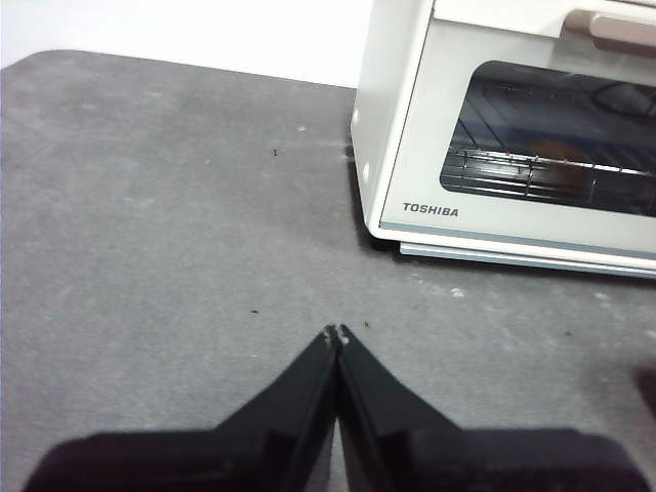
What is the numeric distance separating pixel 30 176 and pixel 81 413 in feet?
0.823

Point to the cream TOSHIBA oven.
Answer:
(514, 134)

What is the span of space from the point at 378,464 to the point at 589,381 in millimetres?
276

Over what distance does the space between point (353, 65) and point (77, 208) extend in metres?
0.502

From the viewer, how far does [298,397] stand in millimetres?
89

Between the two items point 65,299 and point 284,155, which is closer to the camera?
point 65,299

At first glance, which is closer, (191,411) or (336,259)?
(191,411)

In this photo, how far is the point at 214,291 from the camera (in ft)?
1.012

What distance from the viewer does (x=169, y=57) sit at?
701 millimetres

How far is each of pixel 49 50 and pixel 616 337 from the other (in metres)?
0.786

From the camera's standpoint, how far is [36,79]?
56.7cm

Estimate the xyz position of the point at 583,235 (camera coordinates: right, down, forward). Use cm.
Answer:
(18.6, -0.9, 35.2)

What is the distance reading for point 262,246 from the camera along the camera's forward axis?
0.358 meters

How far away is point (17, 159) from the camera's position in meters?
0.407

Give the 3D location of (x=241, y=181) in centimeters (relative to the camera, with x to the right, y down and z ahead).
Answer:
(-8.8, -6.1, 43.7)

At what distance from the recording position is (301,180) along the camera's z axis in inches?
18.00

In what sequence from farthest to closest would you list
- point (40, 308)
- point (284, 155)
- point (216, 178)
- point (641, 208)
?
point (284, 155), point (216, 178), point (641, 208), point (40, 308)

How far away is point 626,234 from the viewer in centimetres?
35.3
